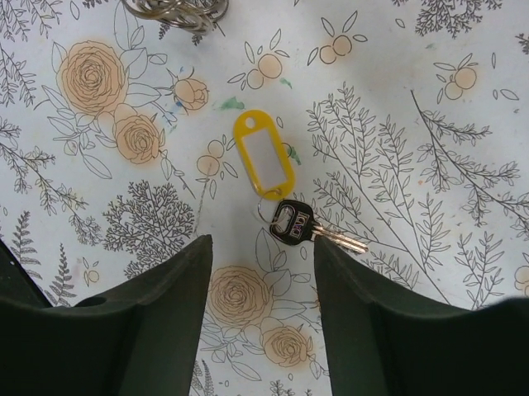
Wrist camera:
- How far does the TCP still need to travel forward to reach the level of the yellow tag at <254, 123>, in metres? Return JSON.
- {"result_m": 0.060}
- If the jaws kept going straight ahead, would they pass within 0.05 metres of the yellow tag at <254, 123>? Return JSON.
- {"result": true}
